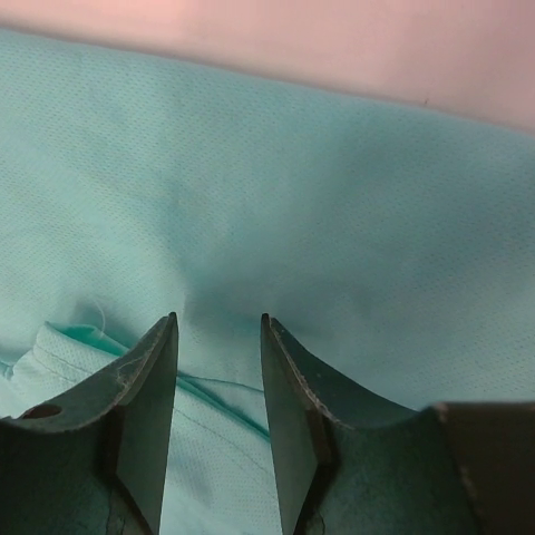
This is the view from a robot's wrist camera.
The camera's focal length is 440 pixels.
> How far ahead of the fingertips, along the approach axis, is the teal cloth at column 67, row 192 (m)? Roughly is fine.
0.04 m
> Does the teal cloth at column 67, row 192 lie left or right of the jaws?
left
